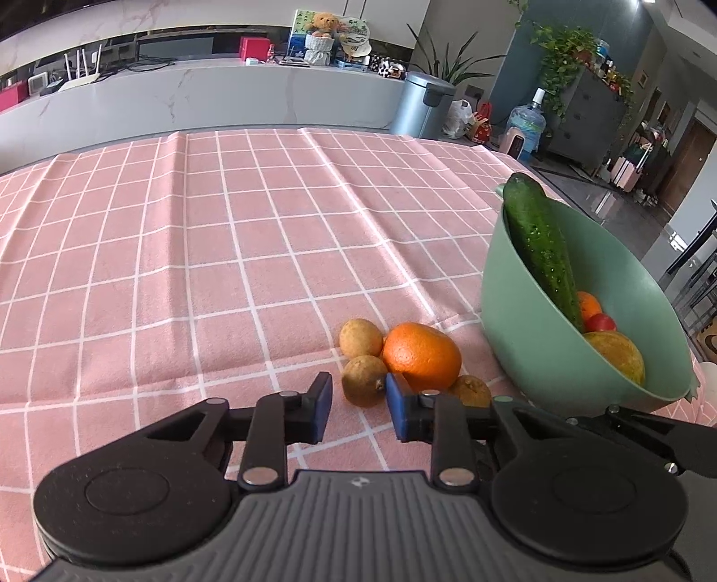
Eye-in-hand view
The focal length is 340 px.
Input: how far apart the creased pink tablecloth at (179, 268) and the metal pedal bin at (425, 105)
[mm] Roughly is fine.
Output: 1438
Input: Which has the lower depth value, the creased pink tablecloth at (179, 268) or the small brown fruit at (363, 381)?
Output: small brown fruit
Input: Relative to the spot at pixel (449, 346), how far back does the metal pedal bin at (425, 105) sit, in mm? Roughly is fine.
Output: 1116
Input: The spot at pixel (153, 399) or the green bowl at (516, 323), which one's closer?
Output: spot at pixel (153, 399)
